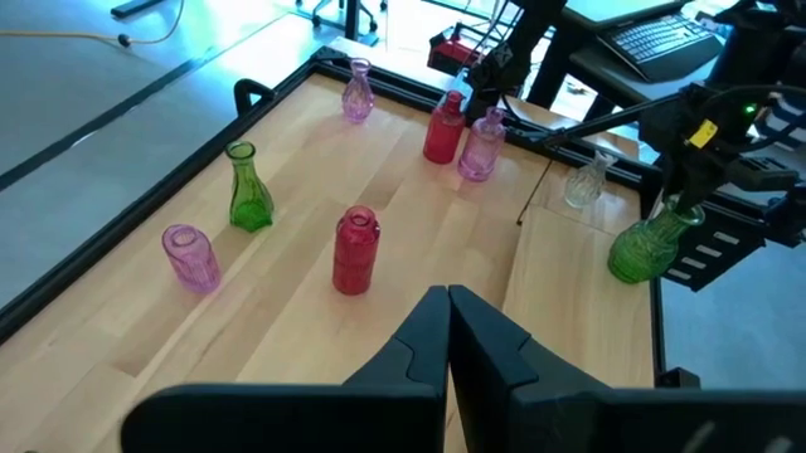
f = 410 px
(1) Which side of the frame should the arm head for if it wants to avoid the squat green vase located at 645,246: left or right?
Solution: left
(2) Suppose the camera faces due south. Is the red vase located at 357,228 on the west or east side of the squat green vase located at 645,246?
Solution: east
